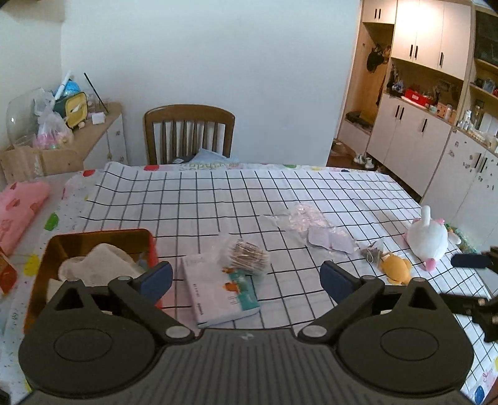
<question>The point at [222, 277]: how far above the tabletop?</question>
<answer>22 mm</answer>
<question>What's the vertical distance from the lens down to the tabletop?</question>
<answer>297 mm</answer>
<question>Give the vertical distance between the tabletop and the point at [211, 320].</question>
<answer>19 mm</answer>
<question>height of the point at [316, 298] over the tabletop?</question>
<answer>0 mm</answer>
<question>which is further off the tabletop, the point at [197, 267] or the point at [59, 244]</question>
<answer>the point at [59, 244]</answer>
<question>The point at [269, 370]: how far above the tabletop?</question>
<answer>241 mm</answer>
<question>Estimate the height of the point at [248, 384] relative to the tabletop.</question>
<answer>242 mm</answer>
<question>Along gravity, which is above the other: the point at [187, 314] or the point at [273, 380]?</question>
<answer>the point at [273, 380]</answer>
